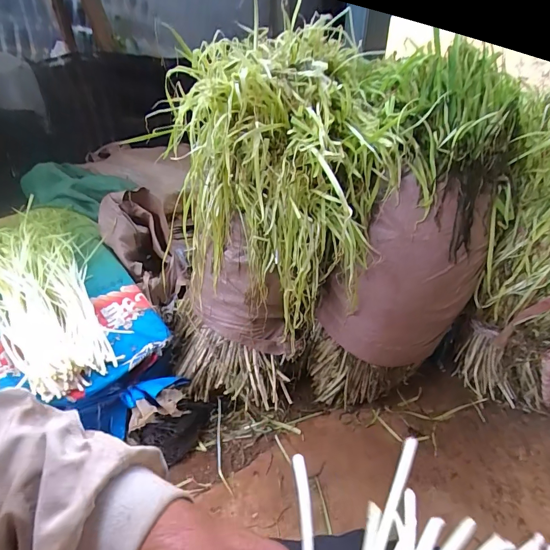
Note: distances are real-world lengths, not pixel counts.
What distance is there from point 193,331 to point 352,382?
35.9 centimetres

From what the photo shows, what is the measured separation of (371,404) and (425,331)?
0.20m

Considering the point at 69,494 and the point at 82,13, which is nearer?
the point at 69,494

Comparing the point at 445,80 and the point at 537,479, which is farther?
the point at 537,479

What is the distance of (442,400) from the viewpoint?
0.89 meters

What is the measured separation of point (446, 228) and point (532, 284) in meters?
0.24

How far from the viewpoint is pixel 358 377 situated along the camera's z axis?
2.690ft

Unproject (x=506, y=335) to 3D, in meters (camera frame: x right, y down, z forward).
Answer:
(0.499, 0.130, 0.843)

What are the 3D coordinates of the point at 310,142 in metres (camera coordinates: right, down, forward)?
(0.052, -0.192, 0.564)

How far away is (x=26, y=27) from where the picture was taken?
54.57 inches

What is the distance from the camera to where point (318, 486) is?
0.73 m

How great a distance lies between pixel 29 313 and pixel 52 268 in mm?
140

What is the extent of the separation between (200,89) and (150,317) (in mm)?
478

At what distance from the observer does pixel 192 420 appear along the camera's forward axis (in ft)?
2.66

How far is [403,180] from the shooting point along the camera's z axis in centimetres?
67.0

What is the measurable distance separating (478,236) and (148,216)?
2.625 ft

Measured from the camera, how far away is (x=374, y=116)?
65.5 cm

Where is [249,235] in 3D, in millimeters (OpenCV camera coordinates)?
(-43, -68, 669)

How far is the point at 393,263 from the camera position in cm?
70.5

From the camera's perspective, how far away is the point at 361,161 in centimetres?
65.9

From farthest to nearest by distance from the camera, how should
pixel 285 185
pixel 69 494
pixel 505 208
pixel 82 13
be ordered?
pixel 82 13, pixel 505 208, pixel 285 185, pixel 69 494

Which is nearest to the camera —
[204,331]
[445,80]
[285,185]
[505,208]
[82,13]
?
[285,185]

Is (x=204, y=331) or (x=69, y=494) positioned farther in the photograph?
(x=204, y=331)
